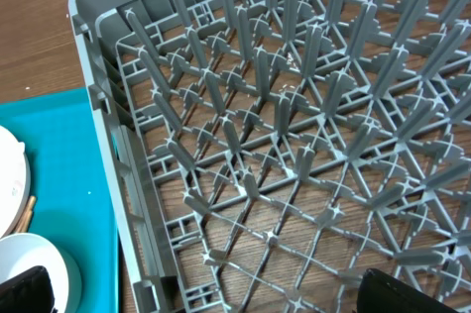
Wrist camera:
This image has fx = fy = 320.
Query: Tell the distance of the fingers tips to the teal tray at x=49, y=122. Round it.
Result: roughly 16 inches
Query: Measure the sideways offset of the dish rack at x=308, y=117 from the jaws. Round it.
Result: right by 5 inches
Query: How far is the dish rack in front of your fingers, counting only the gripper's forward direction? Round it.
Result: roughly 11 inches
